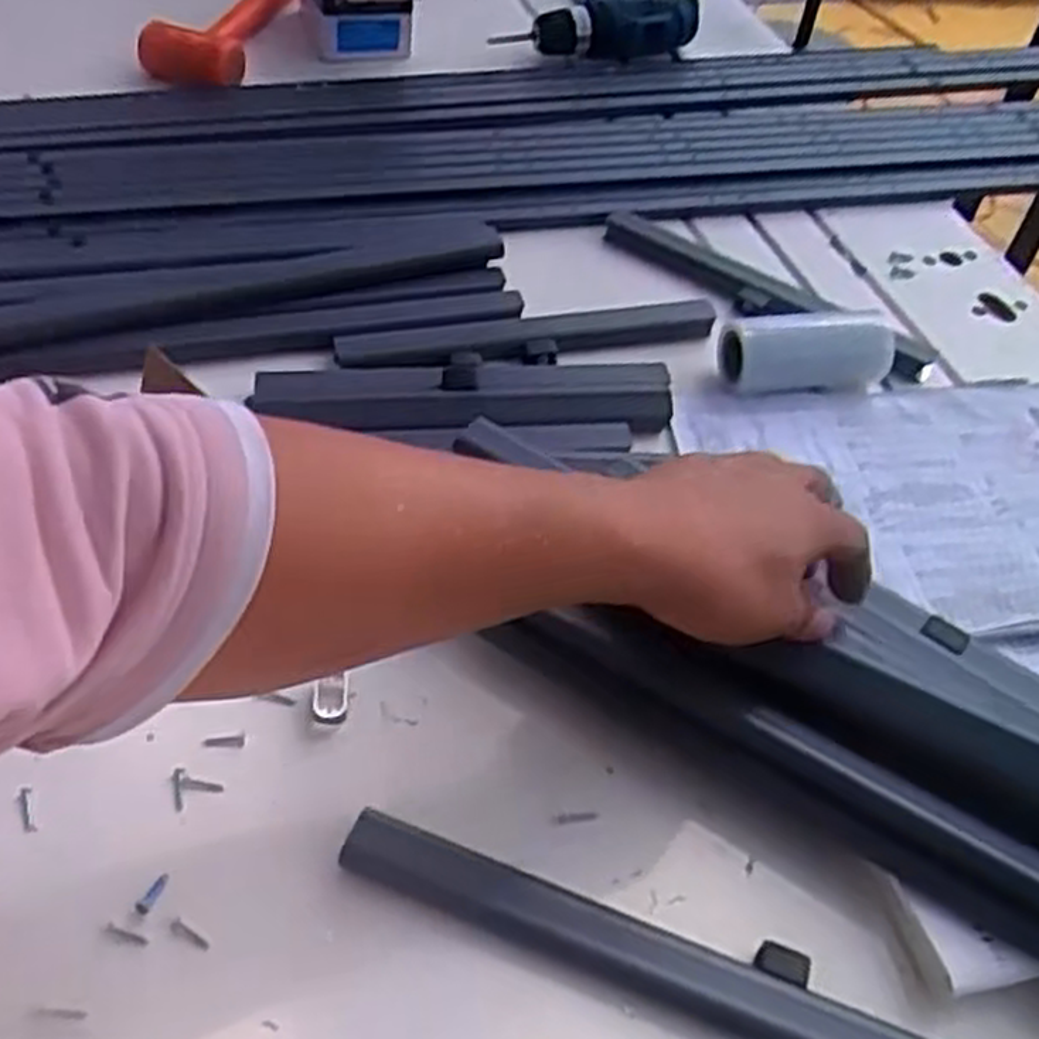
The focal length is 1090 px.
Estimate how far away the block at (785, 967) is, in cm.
46.1
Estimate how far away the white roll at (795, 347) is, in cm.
71.5
